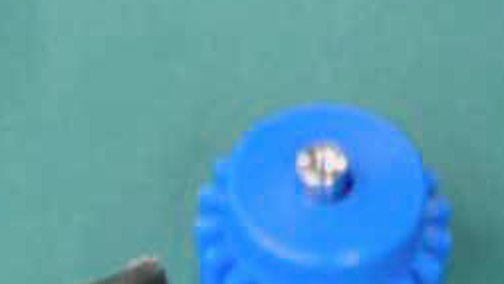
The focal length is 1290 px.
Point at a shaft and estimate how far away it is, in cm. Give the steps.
Pixel: (324, 165)
Endpoints: (296, 171), (350, 171)
Apparent span = 350 - 296 = 54 px
Actual span ≈ 1.3 cm
Depth = focal length * actual span / apparent span = 1290 * 1.3 / 54 = 31.1 cm
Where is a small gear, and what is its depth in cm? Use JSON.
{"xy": [322, 245], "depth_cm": 30.1}
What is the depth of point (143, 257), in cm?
34.9
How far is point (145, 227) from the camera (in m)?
0.35
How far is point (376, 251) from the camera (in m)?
0.30
